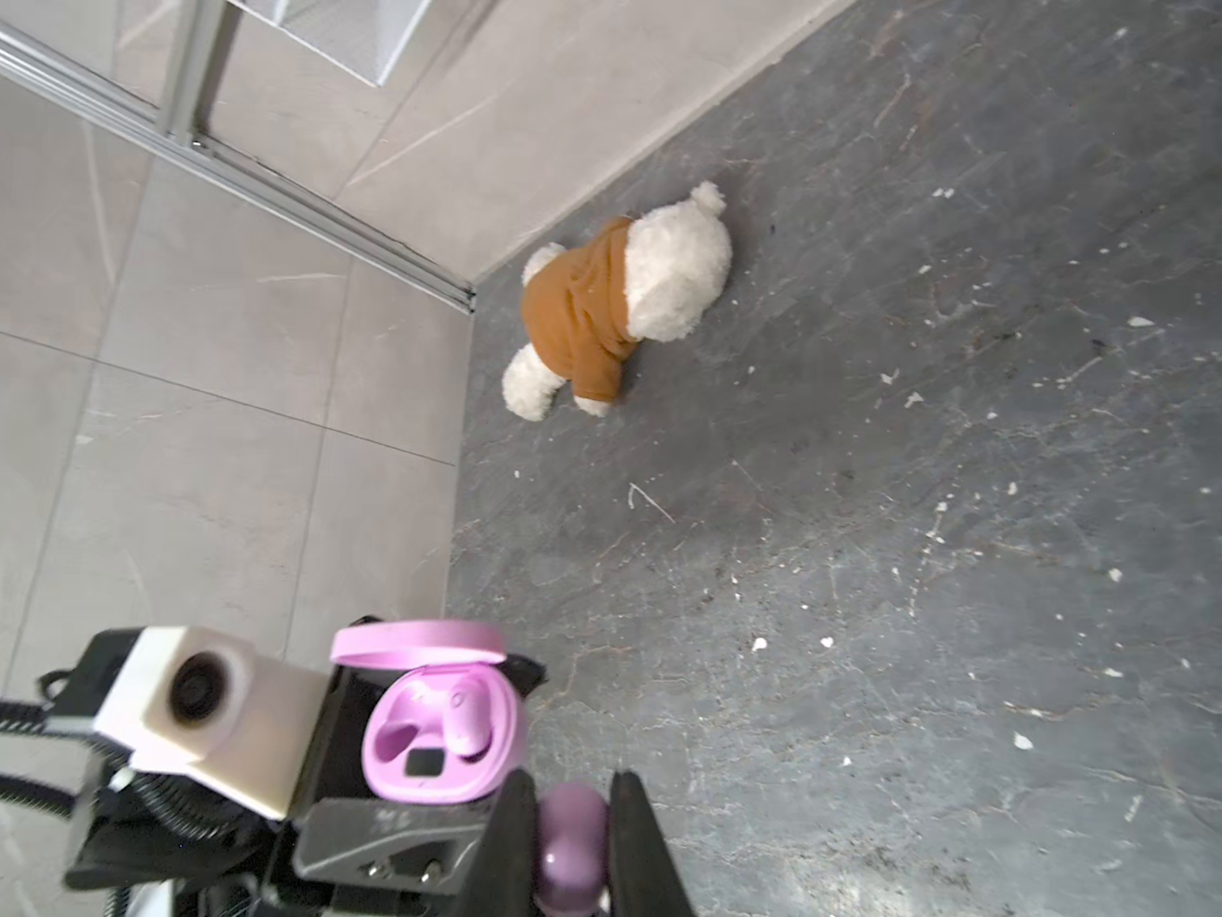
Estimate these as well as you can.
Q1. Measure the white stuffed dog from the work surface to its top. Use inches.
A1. Its top is 4.3 inches up.

